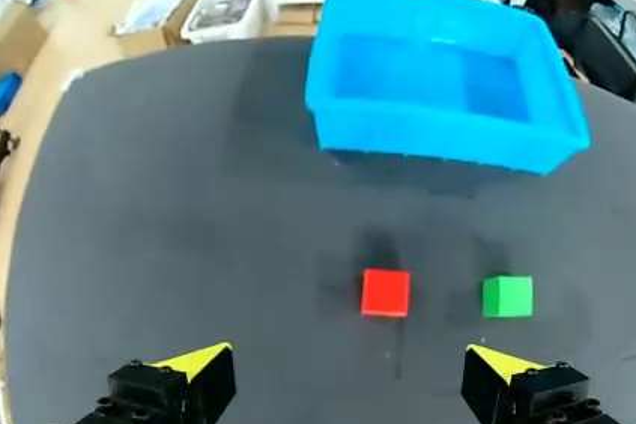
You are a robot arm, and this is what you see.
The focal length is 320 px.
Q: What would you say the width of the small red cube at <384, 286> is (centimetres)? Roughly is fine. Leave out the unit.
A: 3
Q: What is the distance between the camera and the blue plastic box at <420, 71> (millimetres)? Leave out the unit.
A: 289
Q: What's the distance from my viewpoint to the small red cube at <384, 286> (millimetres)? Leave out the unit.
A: 211
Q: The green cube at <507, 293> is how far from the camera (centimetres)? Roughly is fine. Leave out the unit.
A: 21
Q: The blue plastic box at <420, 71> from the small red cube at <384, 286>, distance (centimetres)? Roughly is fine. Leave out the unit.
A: 22
